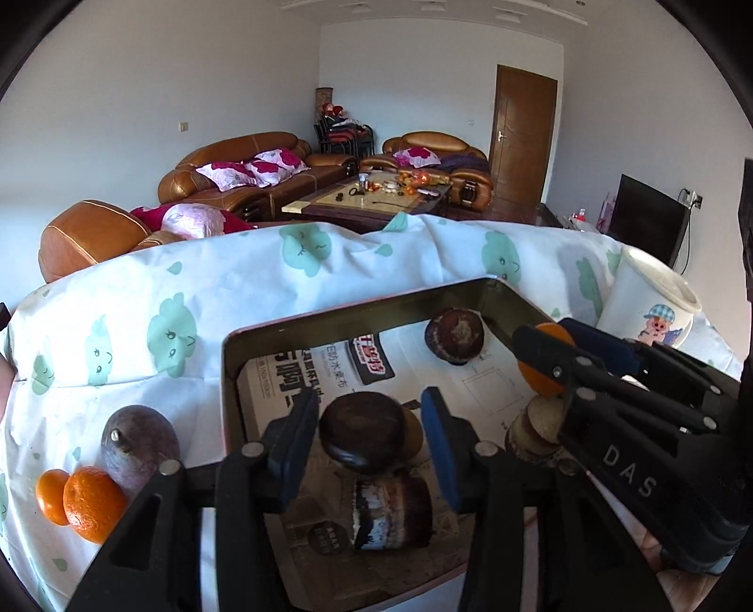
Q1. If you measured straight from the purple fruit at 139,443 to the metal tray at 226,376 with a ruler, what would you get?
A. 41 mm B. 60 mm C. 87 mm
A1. B

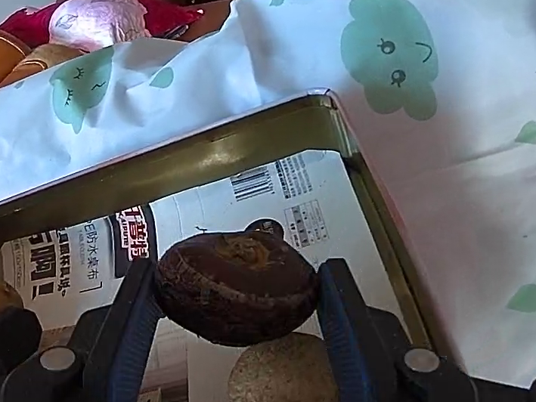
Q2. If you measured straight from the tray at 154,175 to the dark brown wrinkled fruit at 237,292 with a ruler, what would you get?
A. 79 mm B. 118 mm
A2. B

